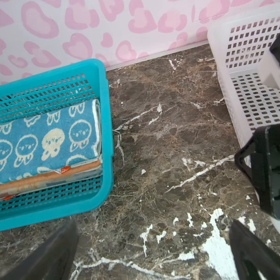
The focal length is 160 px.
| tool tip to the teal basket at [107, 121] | 19 centimeters |
